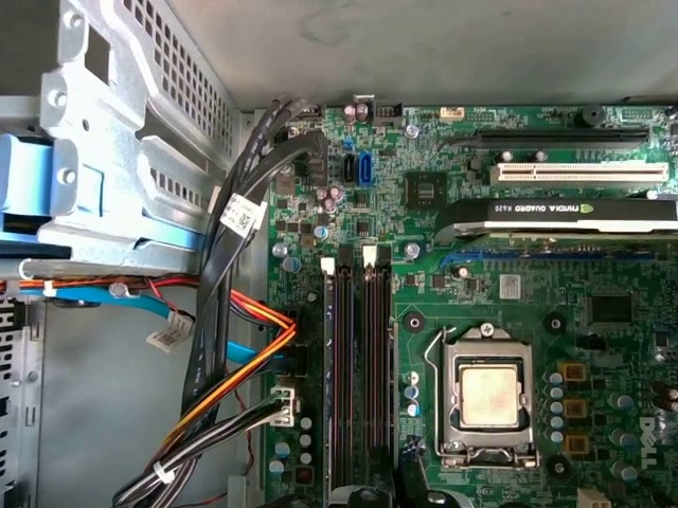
| sensor-to-graphics card near column 561, row 217 distance | 161 mm |
| the surface at column 241, row 261 depth from viewpoint | 223 mm |
| the surface at column 254, row 50 distance from lens | 191 mm |
| the surface at column 241, row 261 to the graphics card near column 561, row 217 dist | 152 mm |
| distance camera to the surface at column 117, row 366 | 239 mm |
| the surface at column 415, row 79 to the surface at column 400, row 301 straight line | 116 mm |
| distance between the surface at column 116, row 452 and the surface at column 254, row 50 | 228 mm |
